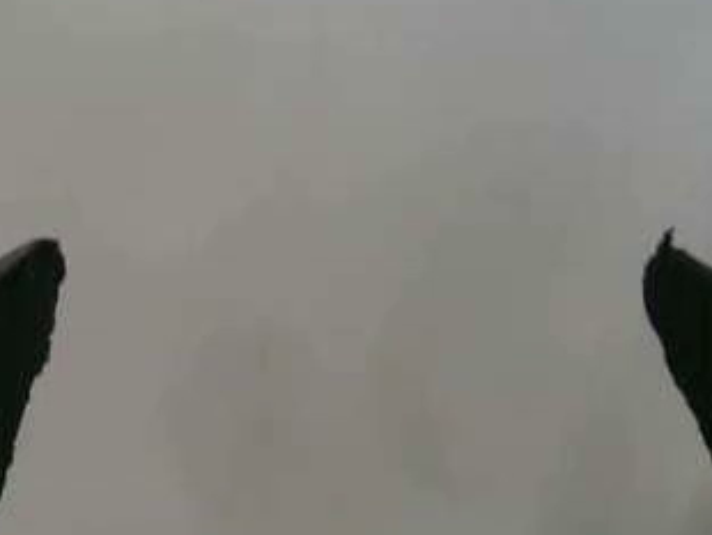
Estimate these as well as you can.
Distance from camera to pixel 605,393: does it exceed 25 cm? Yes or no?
Yes
